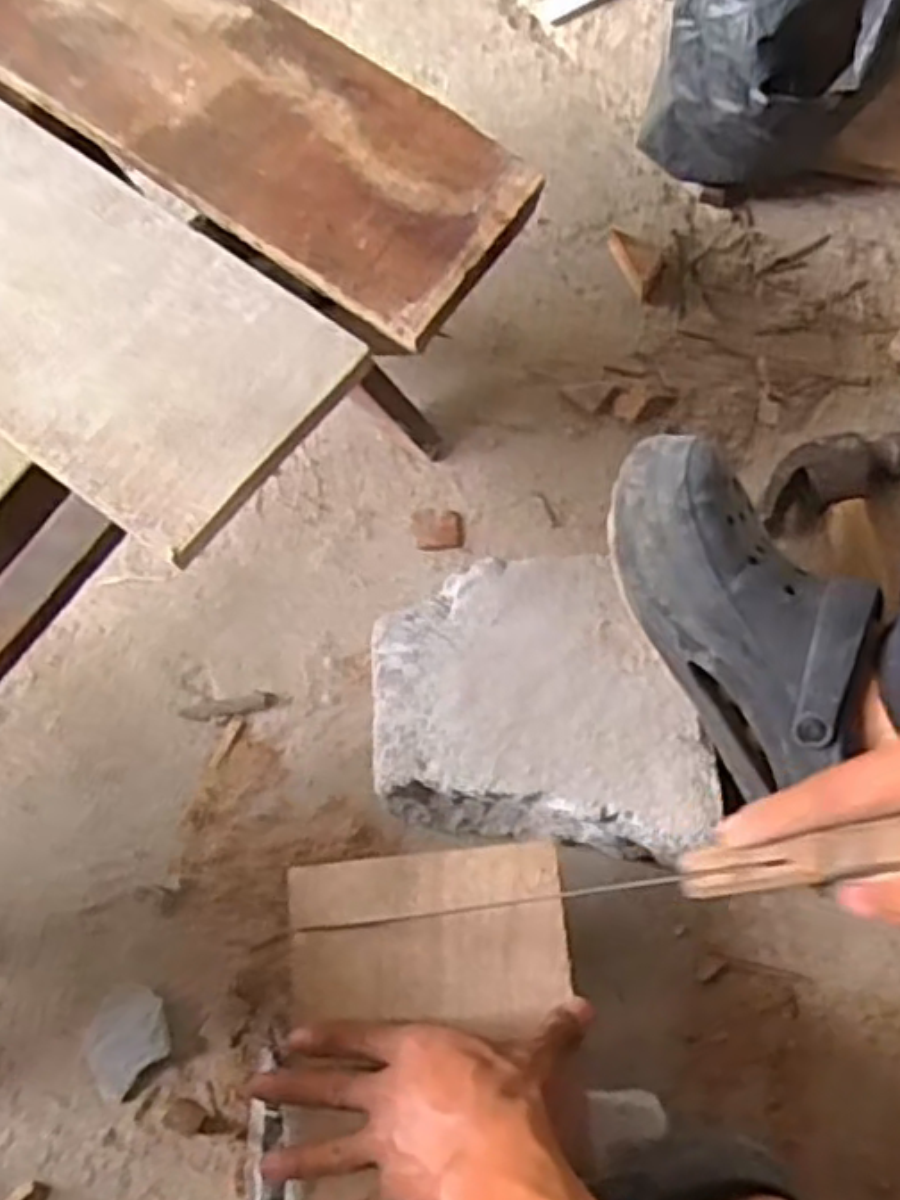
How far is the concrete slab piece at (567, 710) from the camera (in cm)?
64.7
